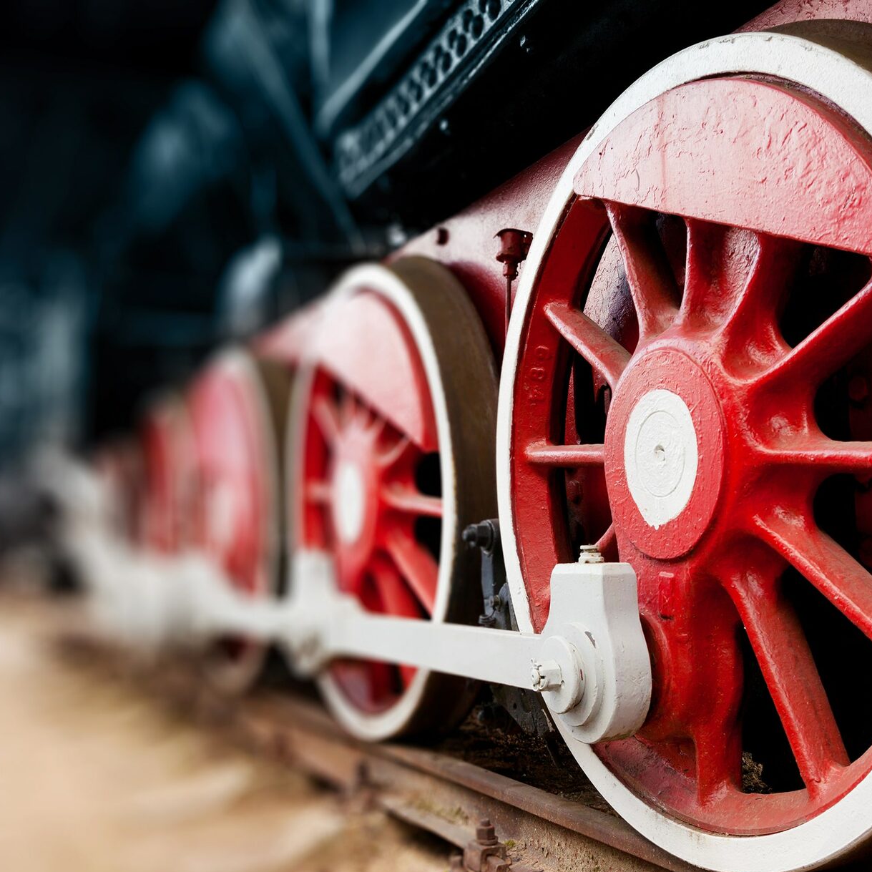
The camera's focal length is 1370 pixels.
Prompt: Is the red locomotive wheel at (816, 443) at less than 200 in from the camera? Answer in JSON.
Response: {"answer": true}

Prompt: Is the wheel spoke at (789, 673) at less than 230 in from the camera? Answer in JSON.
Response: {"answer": true}

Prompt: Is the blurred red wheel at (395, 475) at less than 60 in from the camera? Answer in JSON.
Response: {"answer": false}

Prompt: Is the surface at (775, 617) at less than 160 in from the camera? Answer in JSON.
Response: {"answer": true}

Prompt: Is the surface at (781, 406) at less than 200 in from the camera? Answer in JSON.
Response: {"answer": true}

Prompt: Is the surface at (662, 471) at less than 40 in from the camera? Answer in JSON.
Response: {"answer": false}

